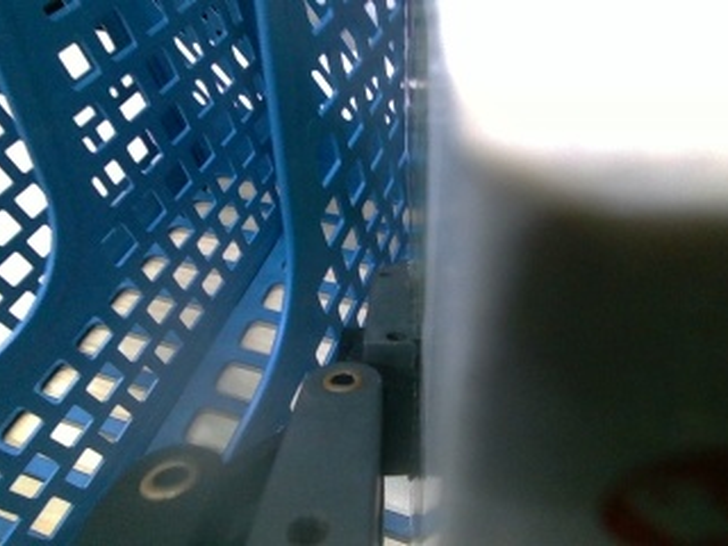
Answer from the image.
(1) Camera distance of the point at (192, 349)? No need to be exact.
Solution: About 24 cm from the camera.
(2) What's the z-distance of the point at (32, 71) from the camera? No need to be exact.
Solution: It's roughly 14 cm from the lens.
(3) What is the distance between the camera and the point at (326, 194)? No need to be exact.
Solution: Approximately 14 cm.
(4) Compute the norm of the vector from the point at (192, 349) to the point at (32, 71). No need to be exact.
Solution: The distance is about 13 cm.
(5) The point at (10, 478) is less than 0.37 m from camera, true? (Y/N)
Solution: Y
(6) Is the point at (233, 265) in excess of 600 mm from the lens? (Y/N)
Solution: N
